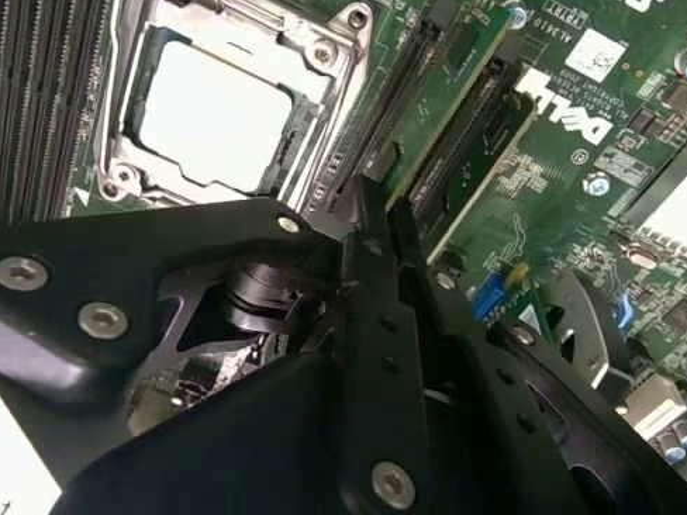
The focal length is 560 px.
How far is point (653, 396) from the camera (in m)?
0.215
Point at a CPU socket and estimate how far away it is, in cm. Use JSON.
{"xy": [217, 104], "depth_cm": 17.6}
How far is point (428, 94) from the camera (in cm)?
16.5
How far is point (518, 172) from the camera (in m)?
0.184
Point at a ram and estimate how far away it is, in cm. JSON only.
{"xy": [458, 90], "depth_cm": 14.8}
